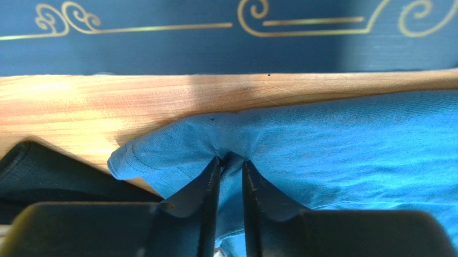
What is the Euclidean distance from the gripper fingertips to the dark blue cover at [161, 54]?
About 111 mm.

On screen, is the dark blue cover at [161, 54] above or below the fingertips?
Above.

